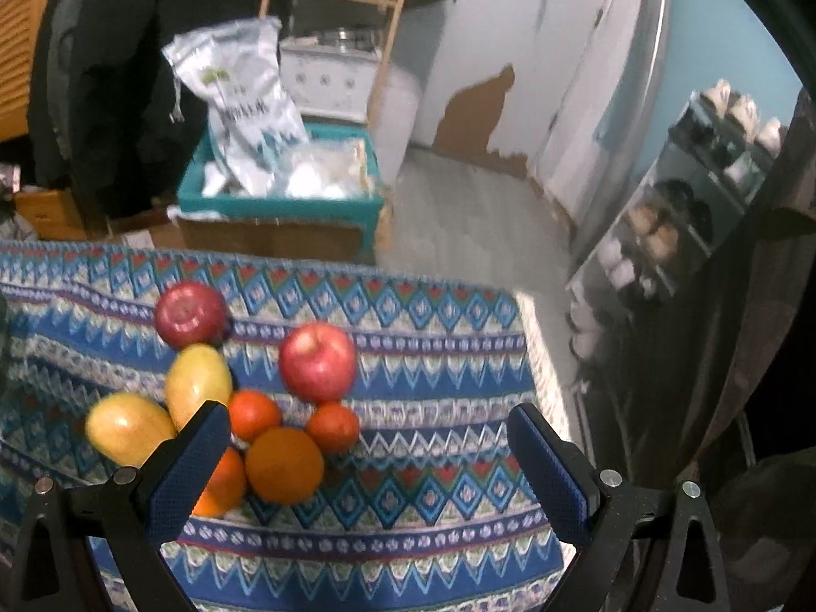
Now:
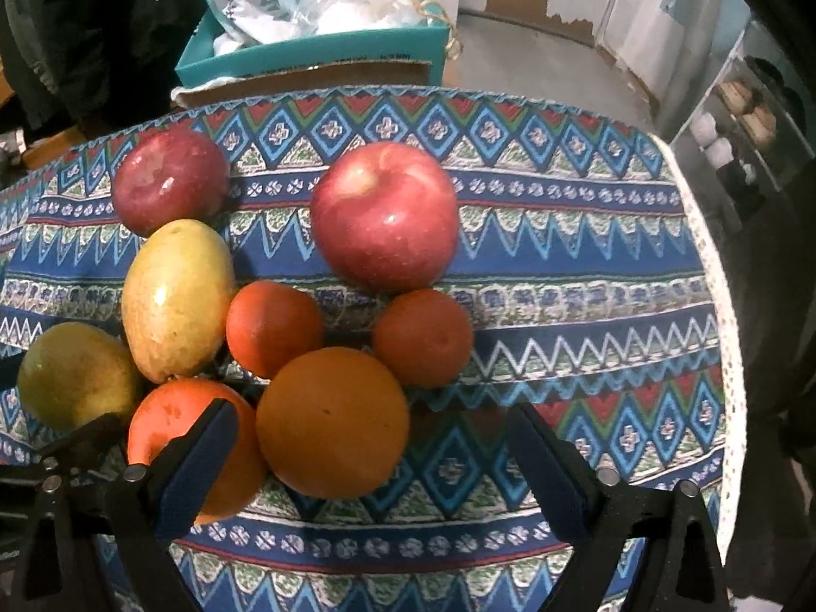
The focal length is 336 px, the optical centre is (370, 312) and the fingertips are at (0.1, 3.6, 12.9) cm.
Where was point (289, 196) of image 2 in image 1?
[262, 338]
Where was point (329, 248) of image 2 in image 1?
[287, 379]
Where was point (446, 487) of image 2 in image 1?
[345, 512]
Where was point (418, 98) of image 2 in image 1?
[346, 279]
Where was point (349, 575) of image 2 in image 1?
[289, 559]
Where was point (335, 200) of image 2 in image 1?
[293, 355]
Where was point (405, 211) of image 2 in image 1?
[327, 364]
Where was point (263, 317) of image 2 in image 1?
[249, 411]
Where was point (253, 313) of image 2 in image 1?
[244, 408]
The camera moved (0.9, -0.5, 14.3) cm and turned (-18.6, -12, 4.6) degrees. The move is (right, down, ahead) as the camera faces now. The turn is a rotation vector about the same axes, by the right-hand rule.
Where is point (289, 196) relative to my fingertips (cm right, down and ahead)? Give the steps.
In image 1: (262, 338)
Lens distortion: small
Corrected for the turn = (262, 338) rotated by (18.6, 12, -4.6) degrees = (333, 234)
Disparity in x = 333 - 289 = 44 px
Pixels from centre = 333 - 370 = -37 px
Depth = (focal length * move right - pixels from centre * move ahead) / disparity = (336 * 0.9 - (-37) * 14.3) / 44 = (302.4 - (-529.1)) / 44 = 831.5 / 44 = 18.9 cm
Right of the camera: about -4.9 cm
Down from the camera: about -6.9 cm
From the fingertips = (right, down, depth) - fingertips = (-4.9, -6.9, 18.9) - (0.1, 3.6, 12.9) = (-5.0, -10.5, 6.0) cm
Is that point where the fingertips would close? no
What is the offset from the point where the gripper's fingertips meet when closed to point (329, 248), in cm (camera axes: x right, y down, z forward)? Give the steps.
In image 1: (287, 379)
Lens distortion: too large to triangulate
Depth: about 14.1 cm
Right of the camera = (x - centre x) * depth / focal length = (329 - 370) * 14.1 / 336 = -1.7 cm
Down from the camera = (y - centre y) * depth / focal length = (248 - 312) * 14.1 / 336 = -2.7 cm
From the fingertips = (right, down, depth) - fingertips = (-1.7, -2.7, 14.1) - (0.1, 3.6, 12.9) = (-1.8, -6.3, 1.2) cm
Is that point where the fingertips would close? no
